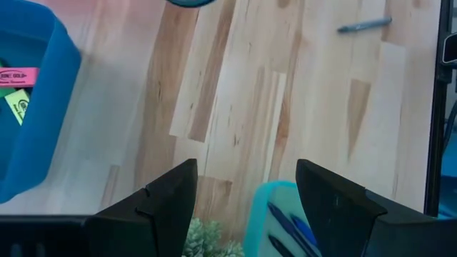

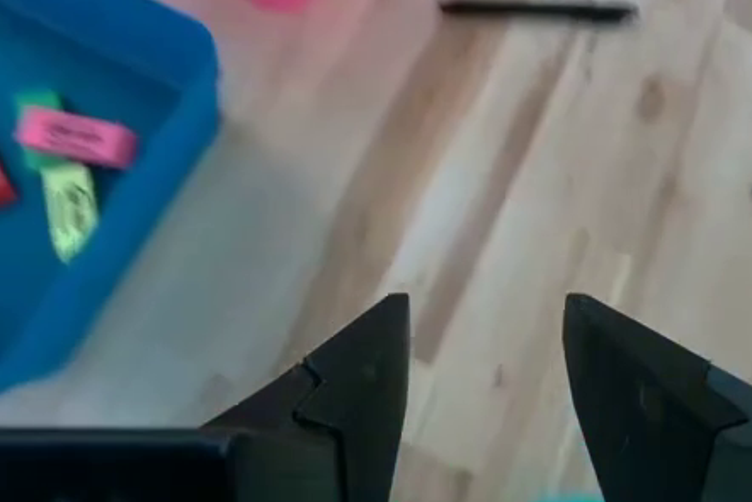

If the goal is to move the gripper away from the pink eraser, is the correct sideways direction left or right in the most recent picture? Right.
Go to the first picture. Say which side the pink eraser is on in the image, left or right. Left.
